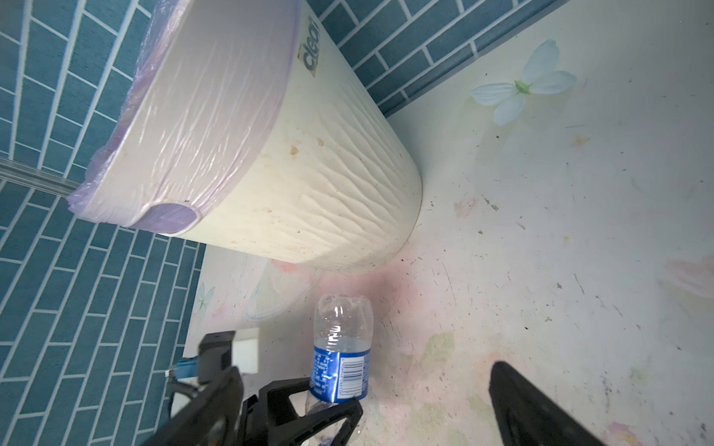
### Need to know: does aligning with the blue label located at (340, 370) require a leftward move of the jaws?
a) No
b) Yes
b) Yes

### how far till the fingertips are even with the blue label located at (340, 370)
a) 4.0 centimeters
b) 0.8 centimeters
c) 8.8 centimeters
d) 1.8 centimeters
c) 8.8 centimeters

